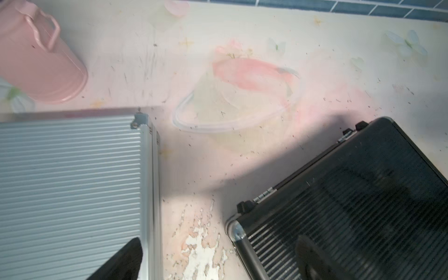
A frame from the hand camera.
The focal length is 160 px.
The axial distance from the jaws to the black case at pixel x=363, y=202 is 0.083 m.
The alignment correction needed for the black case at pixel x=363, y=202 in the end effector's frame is 0.180 m to the right and 0.062 m down.
